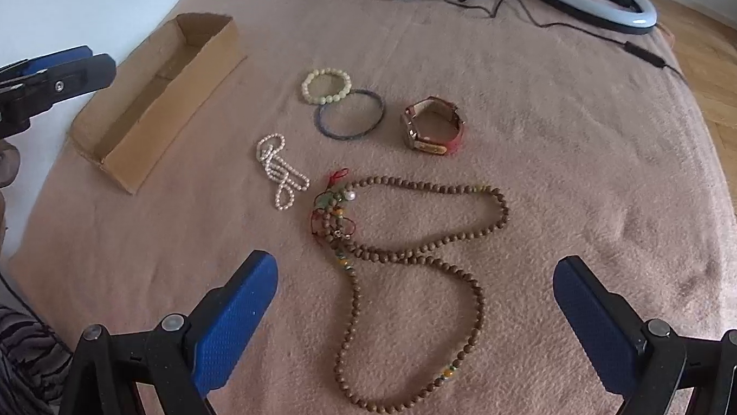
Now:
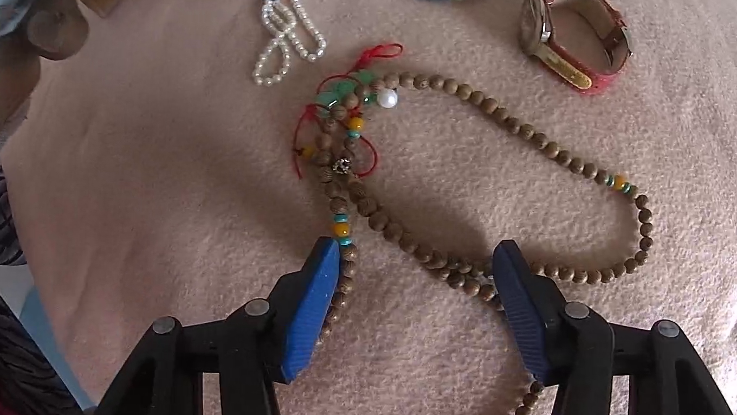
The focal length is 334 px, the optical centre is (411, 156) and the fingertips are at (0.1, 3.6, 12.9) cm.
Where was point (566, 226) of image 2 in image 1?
[460, 219]
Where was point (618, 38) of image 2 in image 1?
[456, 117]
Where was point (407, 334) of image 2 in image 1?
[401, 297]
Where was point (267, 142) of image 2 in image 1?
[297, 236]
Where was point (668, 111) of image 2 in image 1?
[503, 139]
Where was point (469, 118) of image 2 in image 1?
[392, 190]
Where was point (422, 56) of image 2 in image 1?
[359, 170]
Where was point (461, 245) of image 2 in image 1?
[408, 245]
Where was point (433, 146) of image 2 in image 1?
[380, 209]
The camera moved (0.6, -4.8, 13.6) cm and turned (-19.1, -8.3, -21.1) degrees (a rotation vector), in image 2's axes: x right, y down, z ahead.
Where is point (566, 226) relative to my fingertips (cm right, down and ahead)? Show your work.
Same point in image 1: (460, 219)
Lens distortion: large, but it has little effect on this depth
Corrected for the turn = (460, 219) rotated by (19.1, 8.3, 21.1) degrees = (503, 132)
Parallax in y = 132 − 226 = -94 px
Pixels from centre = 132 − 156 = -24 px
Depth = (focal length × move down − pixels from centre × move ahead) ÷ parallax = (334 × (-4.8) − (-24) × 13.6) ÷ (-94) = (-1603.2 − (-326.4)) ÷ (-94) = -1276.8 ÷ (-94) = 13.6 cm
Right of the camera ≈ 7.0 cm
Down from the camera ≈ 3.1 cm
From the fingertips = (right, down, depth) − fingertips = (7.0, 3.1, 13.6) − (0.1, 3.6, 12.9) = (6.9, -0.5, 0.7) cm
Between the fingers? no
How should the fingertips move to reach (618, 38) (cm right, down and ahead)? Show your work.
Same point in image 1: (456, 117)
Lens distortion: too large to triangulate
Estimated depth ≈ 14.1 cm
Right of the camera ≈ 10.7 cm
Down from the camera ≈ -6.1 cm
From the fingertips = (right, down, depth) − fingertips = (10.7, -6.1, 14.1) − (0.1, 3.6, 12.9) = (10.6, -9.7, 1.2) cm
Between the fingers? no
